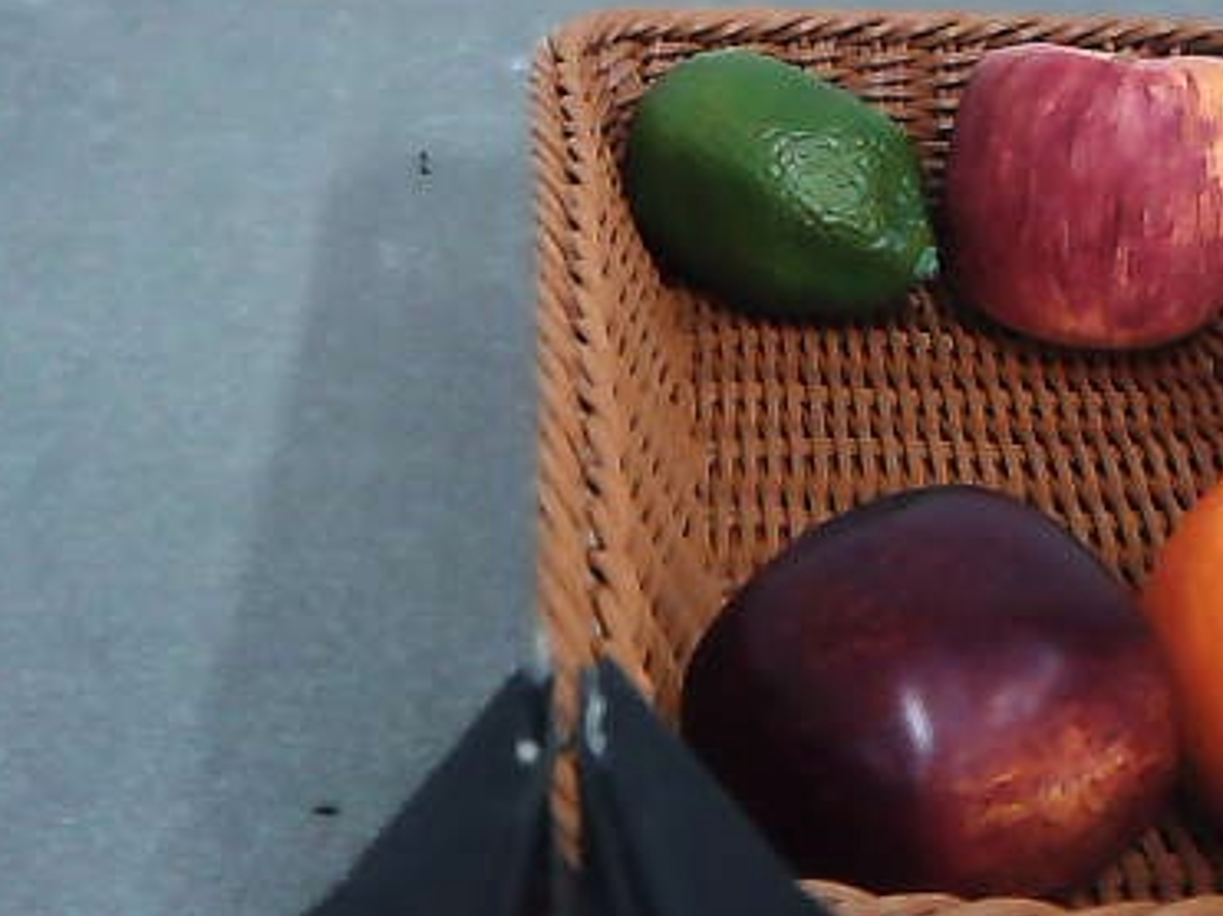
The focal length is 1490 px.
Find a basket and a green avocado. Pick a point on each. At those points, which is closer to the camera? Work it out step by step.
Basket: at (624, 420), depth ≈ 25.4 cm
Green avocado: at (776, 182), depth ≈ 34.5 cm
Comparison: 25.4 < 34.5
Answer: basket
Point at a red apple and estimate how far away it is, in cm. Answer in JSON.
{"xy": [1102, 189], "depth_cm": 32.5}
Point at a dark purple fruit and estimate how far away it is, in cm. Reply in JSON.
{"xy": [937, 690], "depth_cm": 19.5}
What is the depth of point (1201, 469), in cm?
33.0
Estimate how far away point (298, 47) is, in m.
0.543
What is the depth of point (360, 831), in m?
0.255
